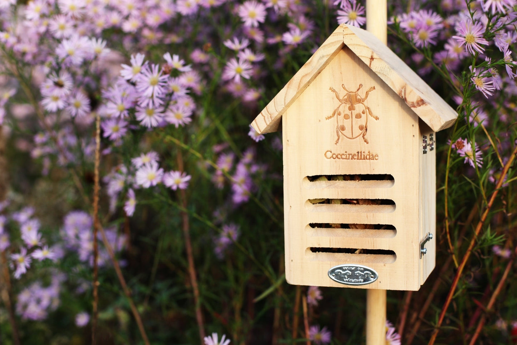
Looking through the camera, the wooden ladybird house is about 548 millimetres away.
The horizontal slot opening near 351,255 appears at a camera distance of 558 millimetres.
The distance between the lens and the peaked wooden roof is 524 millimetres.
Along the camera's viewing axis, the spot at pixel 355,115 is 546 millimetres out.
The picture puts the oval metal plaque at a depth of 551 millimetres.
